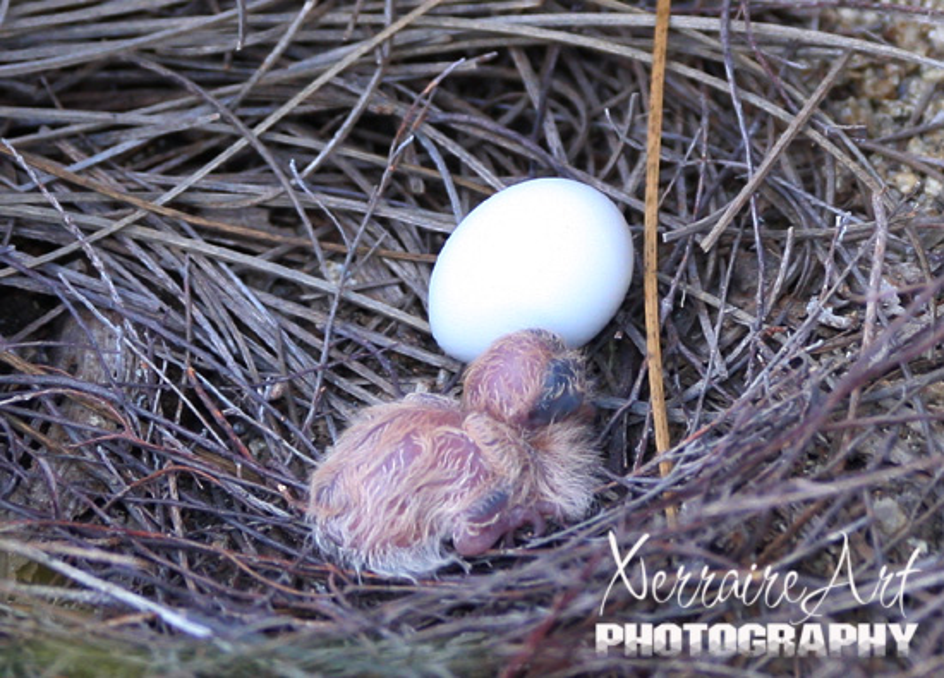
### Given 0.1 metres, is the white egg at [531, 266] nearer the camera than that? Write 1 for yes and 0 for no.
0

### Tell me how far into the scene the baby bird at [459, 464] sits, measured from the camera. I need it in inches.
6.3 inches

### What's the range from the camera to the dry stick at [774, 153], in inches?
7.0 inches

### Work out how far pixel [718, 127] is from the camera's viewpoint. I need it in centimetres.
19.2 centimetres

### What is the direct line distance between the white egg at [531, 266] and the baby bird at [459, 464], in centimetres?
2.5 centimetres

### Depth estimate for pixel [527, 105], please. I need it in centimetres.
20.0 centimetres

